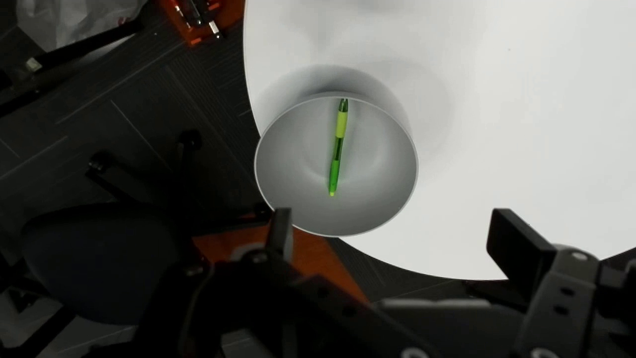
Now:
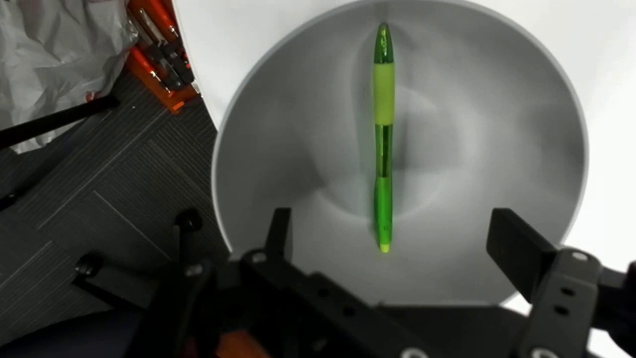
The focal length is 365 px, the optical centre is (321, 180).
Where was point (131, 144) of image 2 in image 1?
[149, 66]
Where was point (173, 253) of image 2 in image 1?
[173, 165]
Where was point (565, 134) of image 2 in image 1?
[414, 158]
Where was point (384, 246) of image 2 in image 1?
[331, 193]
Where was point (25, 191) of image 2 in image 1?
[48, 89]
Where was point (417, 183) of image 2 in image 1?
[354, 163]
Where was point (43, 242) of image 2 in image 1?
[61, 135]
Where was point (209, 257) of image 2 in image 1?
[204, 173]
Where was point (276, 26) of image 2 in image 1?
[292, 73]
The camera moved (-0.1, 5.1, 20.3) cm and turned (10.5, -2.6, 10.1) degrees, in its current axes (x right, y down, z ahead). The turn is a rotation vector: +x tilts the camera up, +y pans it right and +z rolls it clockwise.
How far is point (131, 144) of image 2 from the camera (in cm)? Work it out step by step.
Same point in image 1: (149, 66)
Lens distortion: small
Without the rotation = (149, 66) rotated by (-10.5, 2.6, -10.1) degrees = (163, 166)
Disparity in x = 163 - 131 = 32 px
Pixels from centre = 163 - 321 = -158 px
Depth = (focal length * move right - pixels from centre * move ahead) / disparity = (365 * (-0.1) - (-158) * 20.3) / 32 = (-36.5 - (-3207.4)) / 32 = 3170.9 / 32 = 99.1 cm
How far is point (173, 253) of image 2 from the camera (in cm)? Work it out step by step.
Same point in image 1: (173, 165)
Lens distortion: small
Without the rotation = (173, 165) rotated by (-10.5, 2.6, -10.1) degrees = (195, 256)
Disparity in x = 195 - 173 = 22 px
Pixels from centre = 195 - 321 = -126 px
Depth = (focal length * move right - pixels from centre * move ahead) / disparity = (365 * (-0.1) - (-126) * 20.3) / 22 = (-36.5 - (-2557.8)) / 22 = 2521.3 / 22 = 114.6 cm
